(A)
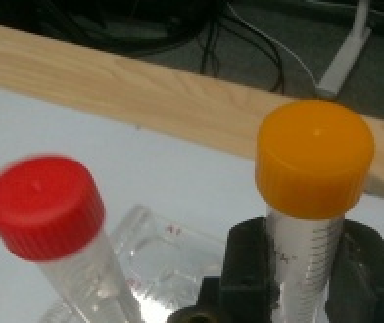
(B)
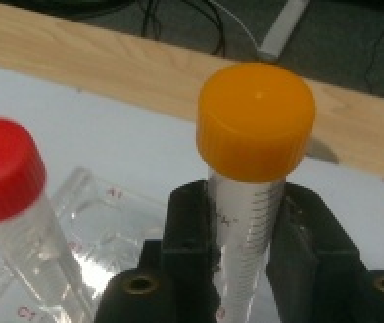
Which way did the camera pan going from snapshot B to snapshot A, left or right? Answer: left
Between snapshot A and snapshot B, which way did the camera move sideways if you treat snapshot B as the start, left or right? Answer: left
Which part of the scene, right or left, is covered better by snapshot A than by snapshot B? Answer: left
